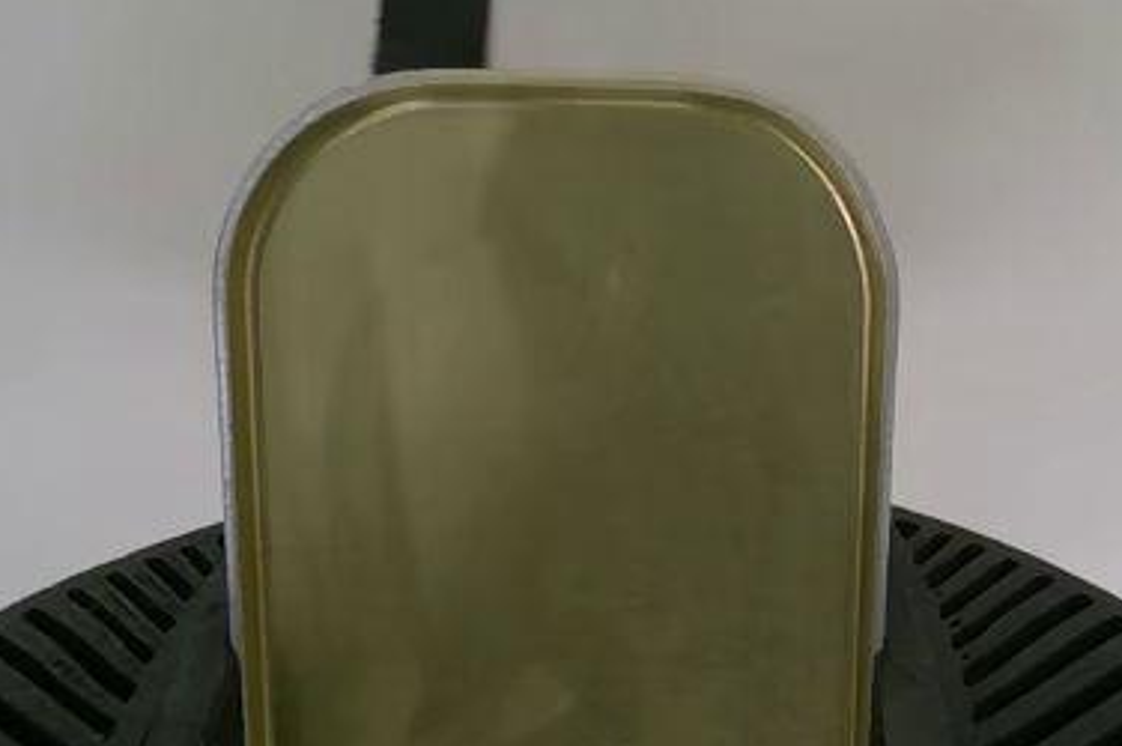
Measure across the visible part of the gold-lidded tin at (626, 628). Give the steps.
Physical size ≈ 5.1 cm
Edges: (240, 628), (875, 628)
Size in pixels = 875 − 240 = 635 px
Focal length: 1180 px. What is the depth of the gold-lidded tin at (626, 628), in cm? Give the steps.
Distance from the camera = focal length × physical size ÷ size in pixels = 1180 × 5.1 ÷ 635 = 9.5 cm
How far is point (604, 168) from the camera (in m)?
0.091
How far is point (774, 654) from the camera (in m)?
0.094
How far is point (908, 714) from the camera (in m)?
0.088
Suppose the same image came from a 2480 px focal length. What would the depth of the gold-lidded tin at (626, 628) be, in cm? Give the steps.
Distance from the camera = focal length × physical size ÷ size in pixels = 2480 × 5.1 ÷ 635 = 19.9 cm
